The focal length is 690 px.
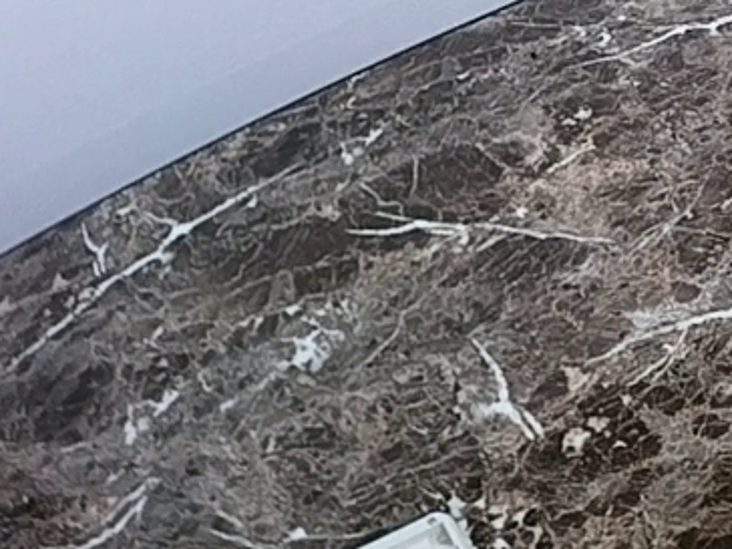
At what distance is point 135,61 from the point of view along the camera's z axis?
0.520 meters

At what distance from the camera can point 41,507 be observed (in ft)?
1.192

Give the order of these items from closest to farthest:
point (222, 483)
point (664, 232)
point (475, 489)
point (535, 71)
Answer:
point (475, 489)
point (222, 483)
point (664, 232)
point (535, 71)

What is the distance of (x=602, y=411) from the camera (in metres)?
0.332

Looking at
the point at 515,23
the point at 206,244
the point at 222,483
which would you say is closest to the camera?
the point at 222,483

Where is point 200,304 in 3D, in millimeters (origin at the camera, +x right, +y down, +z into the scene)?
(-109, 20, 445)

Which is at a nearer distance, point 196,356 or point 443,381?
point 443,381

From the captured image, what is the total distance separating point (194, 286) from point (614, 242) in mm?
274

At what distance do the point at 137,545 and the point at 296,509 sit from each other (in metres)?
0.090

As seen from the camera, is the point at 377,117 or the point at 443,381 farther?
the point at 377,117

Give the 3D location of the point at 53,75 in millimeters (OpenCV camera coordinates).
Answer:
(-247, -159, 495)

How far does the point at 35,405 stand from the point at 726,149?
1.633 ft

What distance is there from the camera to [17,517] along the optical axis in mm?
362

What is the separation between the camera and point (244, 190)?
0.513 m

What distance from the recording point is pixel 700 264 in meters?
0.373

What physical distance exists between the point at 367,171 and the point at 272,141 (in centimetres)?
9.7

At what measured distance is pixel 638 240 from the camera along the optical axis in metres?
0.395

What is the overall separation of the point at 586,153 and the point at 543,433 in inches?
8.23

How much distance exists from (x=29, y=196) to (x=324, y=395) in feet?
1.132

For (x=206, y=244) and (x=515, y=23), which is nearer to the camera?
(x=206, y=244)

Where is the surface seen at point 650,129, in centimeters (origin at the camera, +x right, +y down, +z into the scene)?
(20.3, -10.0, 45.4)

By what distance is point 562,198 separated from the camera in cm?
43.2

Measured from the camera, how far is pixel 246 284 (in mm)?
445
